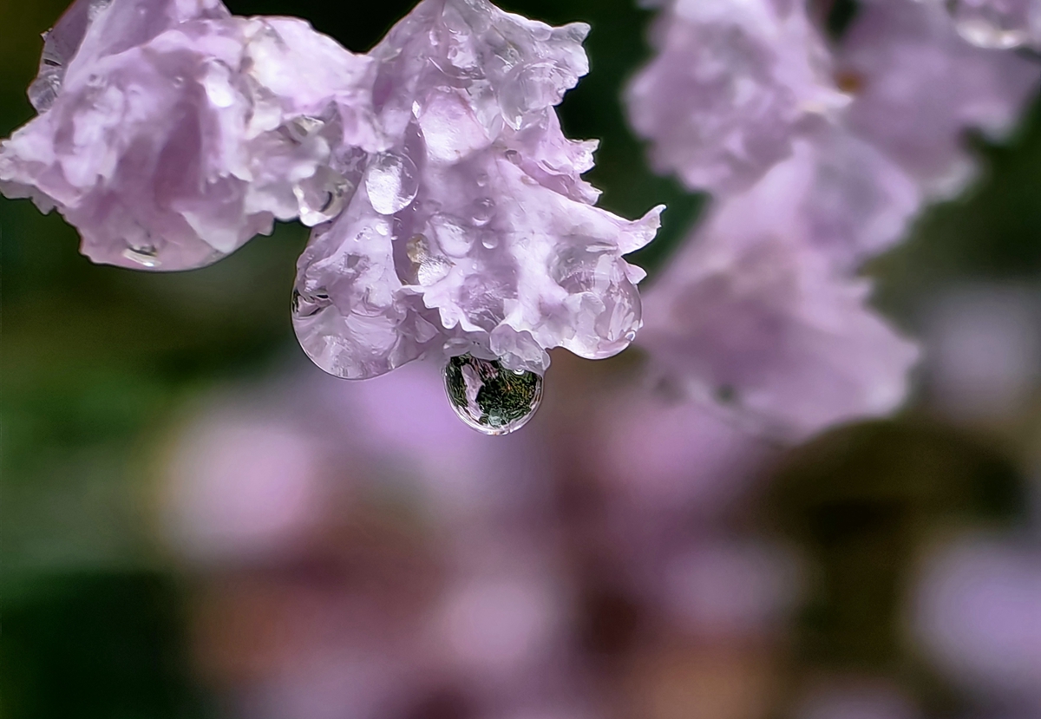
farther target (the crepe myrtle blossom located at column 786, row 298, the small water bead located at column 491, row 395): crepe myrtle blossom
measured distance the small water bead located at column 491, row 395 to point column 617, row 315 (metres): 0.006
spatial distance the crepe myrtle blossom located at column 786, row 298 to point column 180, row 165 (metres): 0.039
